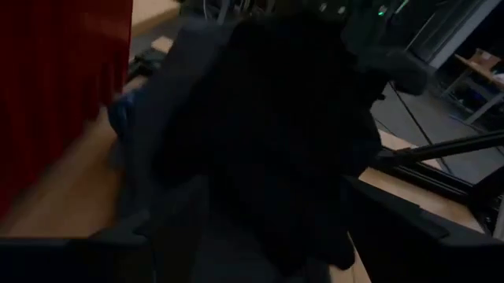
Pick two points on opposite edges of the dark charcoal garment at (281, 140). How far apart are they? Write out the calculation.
Real size ≈ 23.1 cm
Endpoints: (138, 107), (369, 161)
Size in pixels = √((369 − 138)² + (161 − 107)²) = 237 px
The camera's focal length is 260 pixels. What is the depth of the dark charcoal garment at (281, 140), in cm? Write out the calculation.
Distance from the camera = focal length × real size / size in pixels = 260 × 23.1 / 237 = 25.3 cm
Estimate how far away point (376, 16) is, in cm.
22.7
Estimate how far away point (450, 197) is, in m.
0.54
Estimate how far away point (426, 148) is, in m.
0.49
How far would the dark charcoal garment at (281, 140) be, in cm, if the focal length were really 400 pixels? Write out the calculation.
Distance from the camera = focal length × real size / size in pixels = 400 × 23.1 / 237 = 39.0 cm
